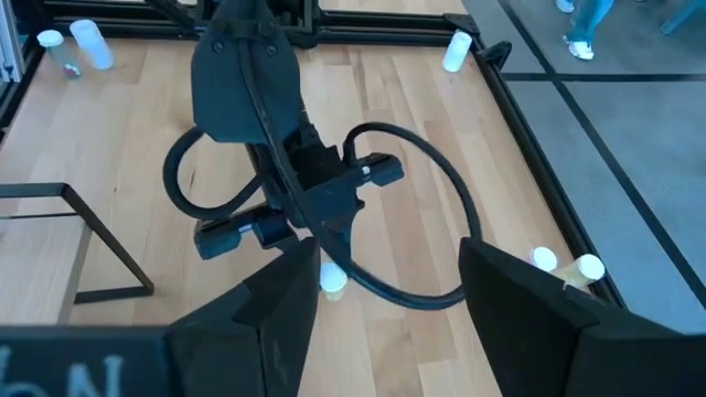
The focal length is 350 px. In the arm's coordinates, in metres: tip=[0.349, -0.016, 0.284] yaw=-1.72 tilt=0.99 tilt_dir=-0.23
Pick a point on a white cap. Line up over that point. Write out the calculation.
White cap: pixel (591, 268)
Going straight down, the gripper lands at: (326, 387)
Offset right in the image ≈ 0.286 m
Offset up in the image ≈ 0.112 m
Image right, in the arm's axes = (cos(yaw), sin(yaw)) = (cos(-1.72), sin(-1.72)) = (-0.149, -0.989)
Image up, in the arm's axes = (-sin(yaw), cos(yaw)) = (0.989, -0.149)
Move = offset right × image right + offset up × image up = 0.286 × (-0.149, -0.989) + 0.112 × (0.989, -0.149) = (0.068, -0.300) m
Goal = tip + move = (0.349, -0.016) + (0.068, -0.300) = (0.417, -0.316) m
Length of the move = √(0.068² + (-0.300)²) = 0.308 m
Lined up to begin with (within 0.02 m)? 0.308 ≥ 0.02, so no
